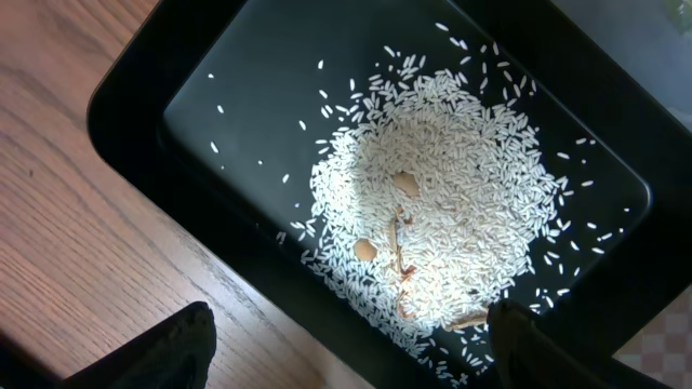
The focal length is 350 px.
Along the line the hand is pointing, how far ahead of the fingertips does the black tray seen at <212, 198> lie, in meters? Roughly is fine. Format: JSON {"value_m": 0.11}
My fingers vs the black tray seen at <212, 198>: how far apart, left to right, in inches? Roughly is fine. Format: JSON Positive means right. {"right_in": -3}
